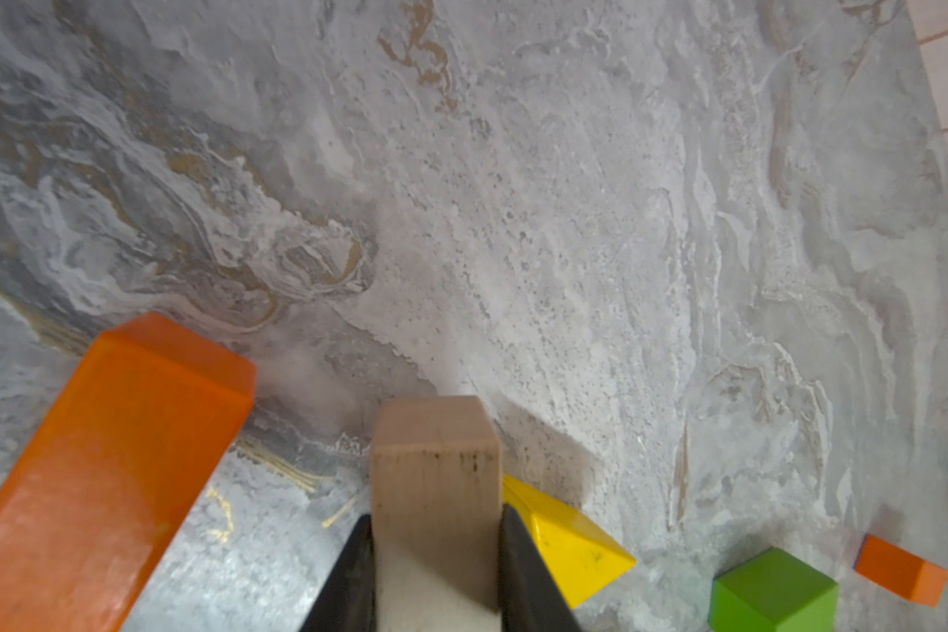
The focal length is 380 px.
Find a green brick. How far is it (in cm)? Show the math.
Pixel: (774, 600)
Edge pixels: (712, 594), (838, 594)
Size in pixels = 838 − 712 = 126 px
Actual size ≈ 6.5 cm
Distance from the camera = focal length × actual size ÷ size in pixels = 380 × 6.5 ÷ 126 = 19.6 cm
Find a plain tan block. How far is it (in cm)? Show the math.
Pixel: (436, 449)
Edge pixels: (372, 521), (500, 518)
Size in pixels = √((500 − 372)² + (521 − 518)²) = 128 px
Actual size ≈ 2.8 cm
Distance from the camera = focal length × actual size ÷ size in pixels = 380 × 2.8 ÷ 128 = 8.3 cm
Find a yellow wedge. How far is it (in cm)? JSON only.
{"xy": [587, 560], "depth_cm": 12.4}
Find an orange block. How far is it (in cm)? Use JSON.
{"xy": [65, 546], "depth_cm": 7.0}
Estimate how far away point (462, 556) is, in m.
0.083
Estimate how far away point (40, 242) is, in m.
0.083
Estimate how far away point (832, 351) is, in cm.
22.5
